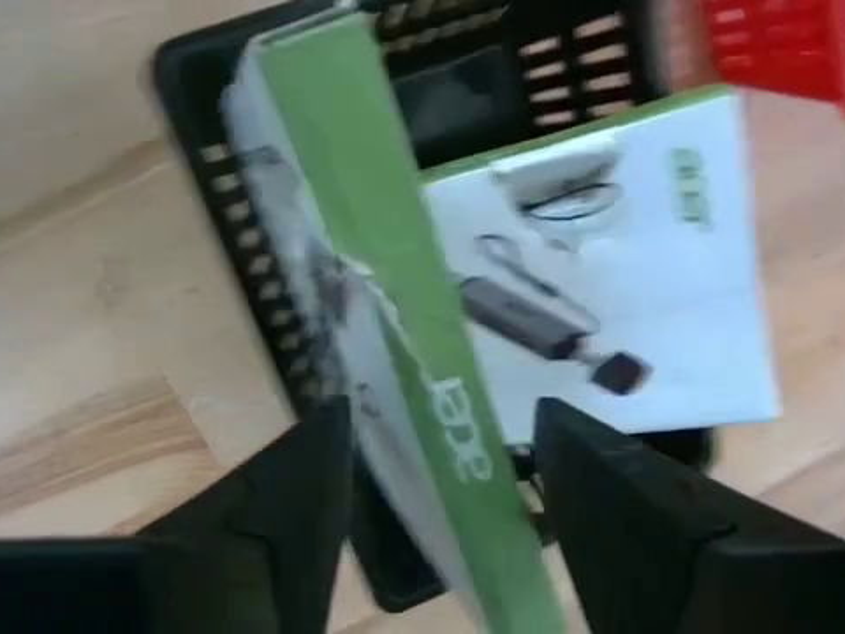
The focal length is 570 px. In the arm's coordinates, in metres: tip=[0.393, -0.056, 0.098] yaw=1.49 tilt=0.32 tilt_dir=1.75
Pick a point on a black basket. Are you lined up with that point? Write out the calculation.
Black basket: at (206, 106)
Where the gripper would land: (349, 317)
Gap right in the picture ≈ -0.039 m
Gap up in the picture ≈ 0.059 m
Picture right, in the arm's axes = (cos(yaw), sin(yaw)) = (cos(1.49), sin(1.49)) = (0.081, 0.997)
Picture up, in the arm's axes = (-sin(yaw), cos(yaw)) = (-0.997, 0.081)
Move = gap right * picture right + gap up * picture up = -0.039 * (0.081, 0.997) + 0.059 * (-0.997, 0.081) = (-0.062, -0.034) m
Target = tip + move = (0.393, -0.056) + (-0.062, -0.034) = (0.331, -0.090) m
Distance to move = sqrt((-0.062)^2 + (-0.034)^2) = 0.071 m
Lined up (within 0.02 m)? 0.071 >= 0.02, so no
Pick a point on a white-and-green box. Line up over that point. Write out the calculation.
White-and-green box: at (407, 353)
Where the gripper would land: (349, 317)
Gap right in the picture ≈ -0.009 m, after correcting for the viewing angle (in raw pixels, the point is right of the landing spot)
Gap up in the picture ≈ 0.016 m, after correcting for the viewing angle (in raw pixels, the point is below the landing spot)
Picture right, in the arm's axes = (cos(yaw), sin(yaw)) = (cos(1.49), sin(1.49)) = (0.081, 0.997)
Picture up, in the arm's axes = (-sin(yaw), cos(yaw)) = (-0.997, 0.081)
Move = gap right * picture right + gap up * picture up = -0.009 * (0.081, 0.997) + 0.016 * (-0.997, 0.081) = (-0.017, -0.008) m
Target = tip + move = (0.393, -0.056) + (-0.017, -0.008) = (0.376, -0.064) m
Distance to move = sqrt((-0.017)^2 + (-0.008)^2) = 0.019 m
Lined up already (within 0.02 m)? 0.019 < 0.02, so yes
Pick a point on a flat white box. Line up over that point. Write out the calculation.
Flat white box: at (620, 302)
Where the gripper would land: (349, 317)
Gap right in the picture ≈ 0.053 m
Gap up in the picture ≈ 0.015 m
Picture right, in the arm's axes = (cos(yaw), sin(yaw)) = (cos(1.49), sin(1.49)) = (0.081, 0.997)
Picture up, in the arm's axes = (-sin(yaw), cos(yaw)) = (-0.997, 0.081)
Move = gap right * picture right + gap up * picture up = 0.053 * (0.081, 0.997) + 0.015 * (-0.997, 0.081) = (-0.011, 0.054) m
Target = tip + move = (0.393, -0.056) + (-0.011, 0.054) = (0.382, -0.002) m
Distance to move = sqrt((-0.011)^2 + 0.054^2) = 0.055 m
Lined up already (within 0.02 m)? 0.055 >= 0.02, so no
